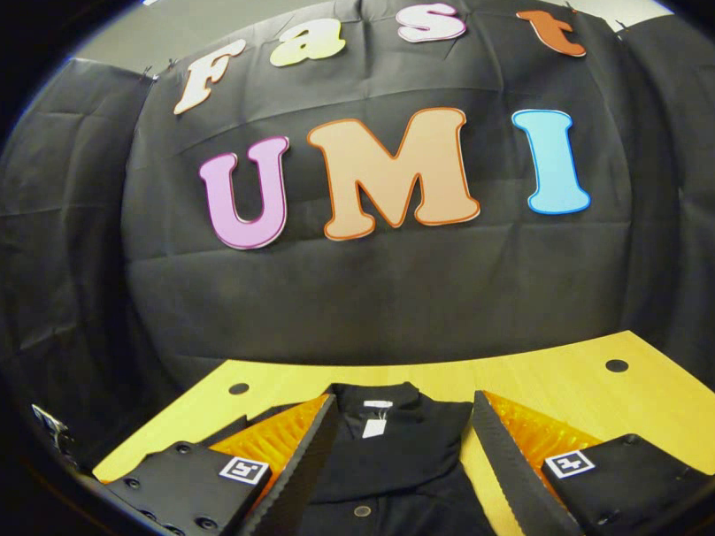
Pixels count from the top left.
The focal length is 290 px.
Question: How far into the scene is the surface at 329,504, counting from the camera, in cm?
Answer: about 23.0 cm

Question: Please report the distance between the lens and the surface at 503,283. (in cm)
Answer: about 57.8 cm

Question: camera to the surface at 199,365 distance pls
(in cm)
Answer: about 79.5 cm

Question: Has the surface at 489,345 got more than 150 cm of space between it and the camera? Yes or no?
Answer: no

